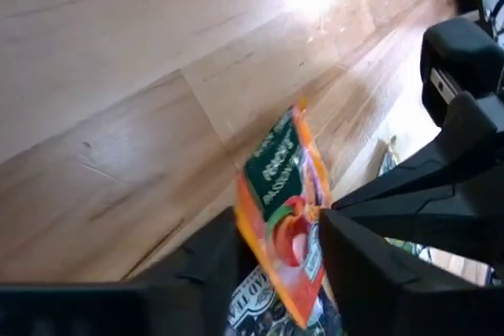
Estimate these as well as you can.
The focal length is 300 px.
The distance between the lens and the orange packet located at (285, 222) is 111mm.
